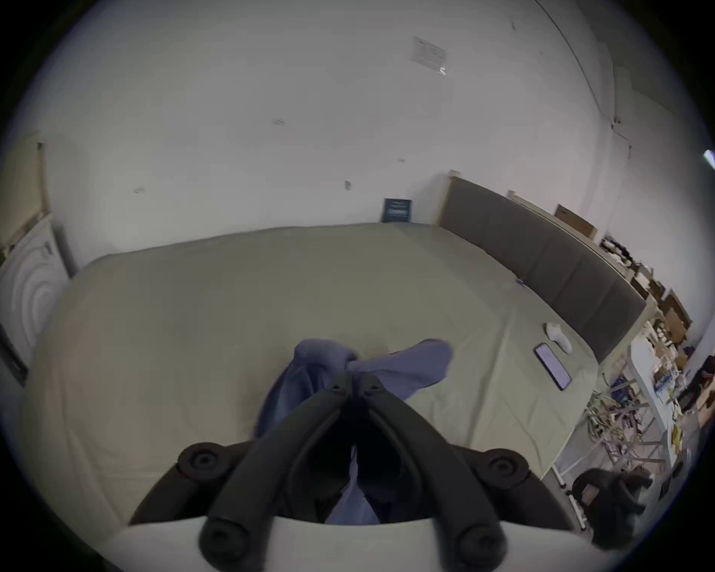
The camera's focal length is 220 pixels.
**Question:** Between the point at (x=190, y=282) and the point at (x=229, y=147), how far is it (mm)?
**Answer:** approximately 552 millimetres

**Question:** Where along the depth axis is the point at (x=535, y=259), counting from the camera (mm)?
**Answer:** approximately 675 millimetres

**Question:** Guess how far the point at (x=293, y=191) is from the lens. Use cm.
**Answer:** approximately 86.8 centimetres

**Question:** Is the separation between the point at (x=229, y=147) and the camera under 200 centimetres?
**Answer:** yes

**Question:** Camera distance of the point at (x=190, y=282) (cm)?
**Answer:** approximately 52.5 centimetres

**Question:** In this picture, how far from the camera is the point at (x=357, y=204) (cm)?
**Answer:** approximately 103.2 centimetres

